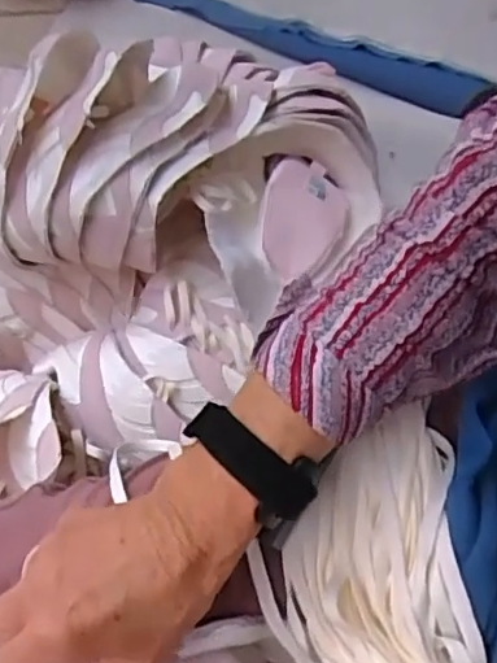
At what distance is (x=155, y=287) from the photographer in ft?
2.403

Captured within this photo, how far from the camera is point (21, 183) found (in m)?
0.616

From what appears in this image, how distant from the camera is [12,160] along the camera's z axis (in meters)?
0.603

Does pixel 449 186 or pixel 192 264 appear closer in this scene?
pixel 449 186

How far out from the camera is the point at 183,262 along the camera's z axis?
73.7 centimetres

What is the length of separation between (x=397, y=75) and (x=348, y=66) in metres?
0.077

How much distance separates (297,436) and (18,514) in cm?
23.9

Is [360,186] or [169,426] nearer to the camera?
[169,426]

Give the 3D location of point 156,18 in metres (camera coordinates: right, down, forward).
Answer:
(-0.158, -0.537, 1.213)

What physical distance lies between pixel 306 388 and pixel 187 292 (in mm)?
386

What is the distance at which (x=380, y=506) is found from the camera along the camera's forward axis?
39.4 centimetres

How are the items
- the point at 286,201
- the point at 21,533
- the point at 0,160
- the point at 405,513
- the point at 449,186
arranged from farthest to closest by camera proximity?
1. the point at 286,201
2. the point at 0,160
3. the point at 21,533
4. the point at 405,513
5. the point at 449,186

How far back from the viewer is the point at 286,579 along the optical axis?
1.342 feet

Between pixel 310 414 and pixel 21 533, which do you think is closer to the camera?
pixel 310 414

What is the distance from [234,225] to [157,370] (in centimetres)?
15.4

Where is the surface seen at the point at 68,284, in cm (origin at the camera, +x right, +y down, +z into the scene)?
(-19.1, -5.0, 75.6)

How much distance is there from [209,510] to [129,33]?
1.097 meters

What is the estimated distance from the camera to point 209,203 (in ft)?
2.195

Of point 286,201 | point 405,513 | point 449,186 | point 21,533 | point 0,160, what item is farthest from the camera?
point 286,201

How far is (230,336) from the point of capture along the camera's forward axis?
0.690m

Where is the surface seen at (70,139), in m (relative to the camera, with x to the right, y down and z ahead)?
(-0.153, -0.165, 0.608)

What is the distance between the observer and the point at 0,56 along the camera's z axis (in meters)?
1.199

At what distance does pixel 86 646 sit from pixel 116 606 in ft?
0.067
